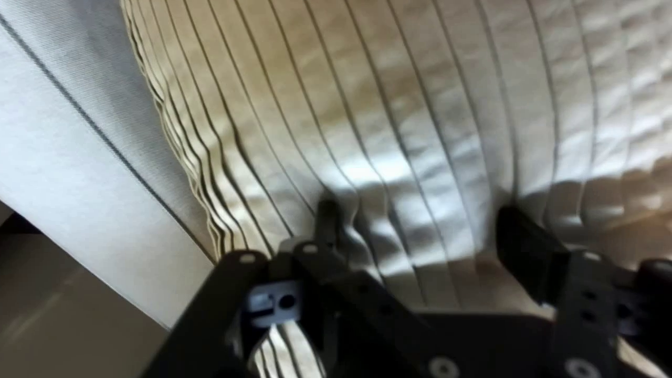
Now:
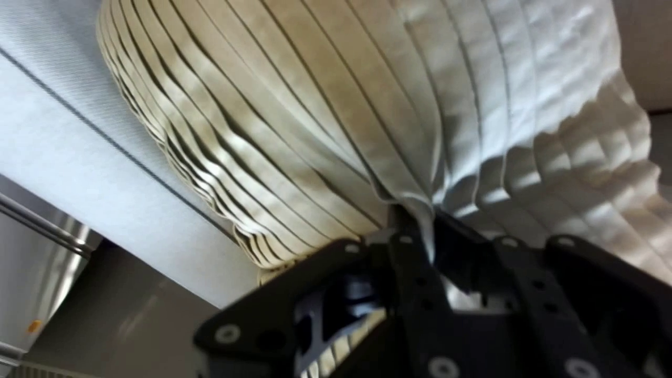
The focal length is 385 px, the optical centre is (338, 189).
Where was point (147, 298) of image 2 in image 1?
[48, 297]
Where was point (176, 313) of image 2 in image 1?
[85, 317]
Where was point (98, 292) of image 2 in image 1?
out of view
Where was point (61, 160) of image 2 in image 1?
[0, 119]
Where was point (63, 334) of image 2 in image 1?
out of view
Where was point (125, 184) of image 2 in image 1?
[80, 160]
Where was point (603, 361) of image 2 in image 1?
on the gripper
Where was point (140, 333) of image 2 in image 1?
[34, 338]
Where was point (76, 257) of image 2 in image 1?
out of view
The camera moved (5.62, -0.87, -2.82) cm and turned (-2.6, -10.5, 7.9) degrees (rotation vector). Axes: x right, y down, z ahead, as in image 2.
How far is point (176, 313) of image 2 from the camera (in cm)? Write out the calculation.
In image 1: (85, 317)
Lens distortion: small
Without the rotation = (85, 317) rotated by (2.6, 10.5, -7.9) degrees = (195, 313)
Disparity in x = 195 − 176 = 19 px
Pixels from centre = 195 − 338 = -143 px
Depth = (focal length × move right − pixels from centre × move ahead) ÷ disparity = (385 × 5.62 − (-143) × (-2.82)) ÷ 19 = (2163.7 − 403.26) ÷ 19 = 1760.44 ÷ 19 = 92.7 cm
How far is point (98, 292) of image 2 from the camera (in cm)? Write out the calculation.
In image 1: out of view, so can't triangulate
Estimated depth ≈ 111.7 cm
